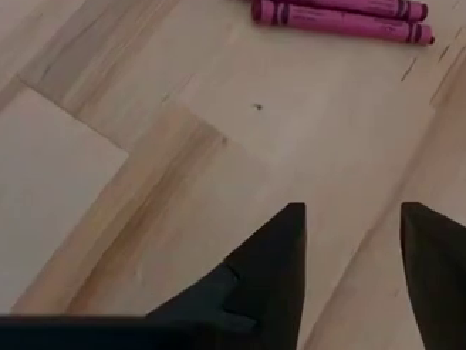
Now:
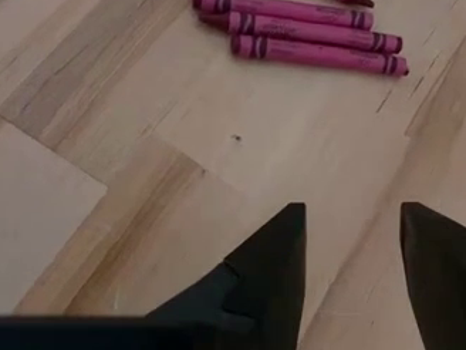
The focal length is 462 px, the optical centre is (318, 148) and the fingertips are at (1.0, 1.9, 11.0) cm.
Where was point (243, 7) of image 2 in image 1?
out of view
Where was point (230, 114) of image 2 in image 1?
[252, 82]
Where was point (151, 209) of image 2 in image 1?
[173, 177]
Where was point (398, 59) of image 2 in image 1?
[423, 27]
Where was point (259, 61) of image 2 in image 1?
[281, 28]
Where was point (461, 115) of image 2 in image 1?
out of view
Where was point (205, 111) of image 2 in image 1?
[226, 78]
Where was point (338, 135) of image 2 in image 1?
[361, 105]
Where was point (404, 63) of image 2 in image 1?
[429, 31]
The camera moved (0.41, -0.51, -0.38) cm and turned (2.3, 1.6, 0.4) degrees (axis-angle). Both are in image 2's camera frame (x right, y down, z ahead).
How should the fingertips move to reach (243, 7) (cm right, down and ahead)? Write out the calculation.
Match in image 1: out of view, so can't triangulate
Depth ≈ 19.1 cm
Right of the camera = (x − centre x) × depth ÷ focal length = (243 − 318) × 19.1 ÷ 462 = -3.1 cm
Down from the camera = (y − centre y) × depth ÷ focal length = (7 − 148) × 19.1 ÷ 462 = -5.8 cm
Offset = (right, down, depth) − fingertips = (-3.1, -5.8, 19.1) − (1.0, 1.9, 11.0) = (-4.1, -7.7, 8.1) cm
Between the fingers? no
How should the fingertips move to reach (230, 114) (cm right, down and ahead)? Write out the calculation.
Match in image 1: (252, 82)
Lens distortion: small
Corrected for the turn = (252, 82) rotated by (-2.3, -1.6, -0.4) degrees = (239, 101)
Parallax in y = 101 − 114 = -13 px
Pixels from centre = 101 − 148 = -47 px
Depth = (focal length × move down − pixels from centre × move ahead) ÷ parallax = (462 × (-0.51) − (-47) × (-0.38)) ÷ (-13) = (-235.62 − 17.86) ÷ (-13) = -253.48 ÷ (-13) = 19.5 cm
Right of the camera = (x − centre x) × depth ÷ focal length = (230 − 318) × 19.5 ÷ 462 = -3.7 cm
Down from the camera = (y − centre y) × depth ÷ focal length = (114 − 148) × 19.5 ÷ 462 = -1.4 cm
Offset = (right, down, depth) − fingertips = (-3.7, -1.4, 19.5) − (1.0, 1.9, 11.0) = (-4.7, -3.3, 8.5) cm
Between the fingers? no
